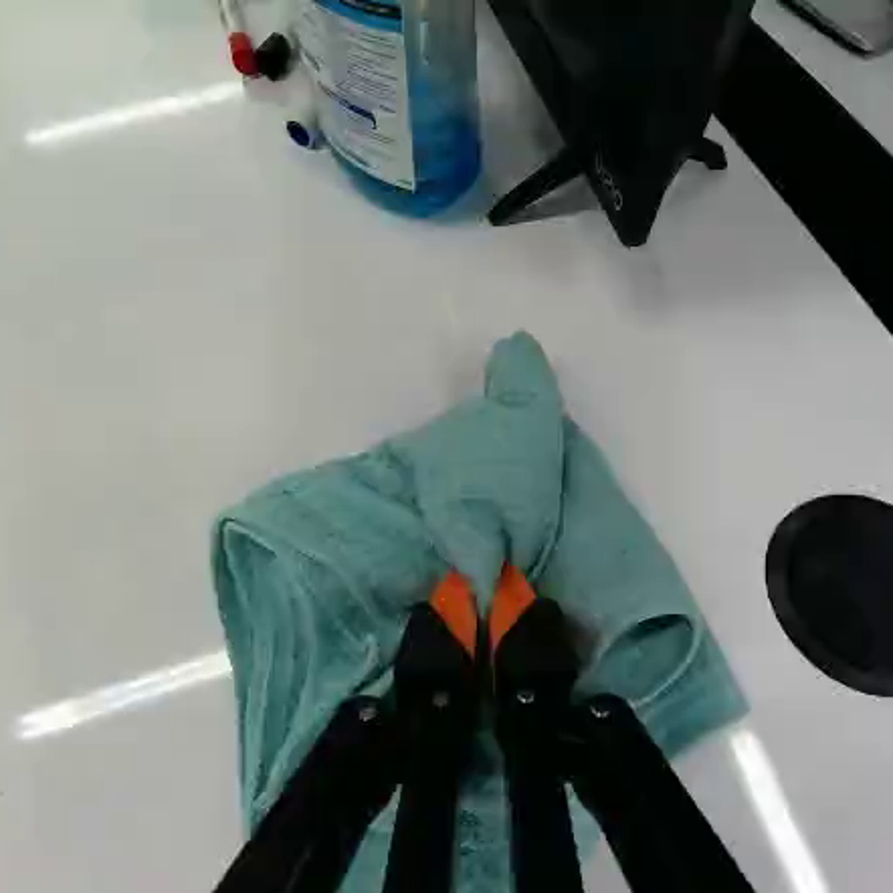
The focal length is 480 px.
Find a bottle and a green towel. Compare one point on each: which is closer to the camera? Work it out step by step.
Bottle: pixel (390, 65), depth ≈ 21.3 cm
Green towel: pixel (328, 554), depth ≈ 17.5 cm
Depths: 17.5 < 21.3
Answer: green towel
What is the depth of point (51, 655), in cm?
20.0
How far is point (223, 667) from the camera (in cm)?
19.9
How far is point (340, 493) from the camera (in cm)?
18.9
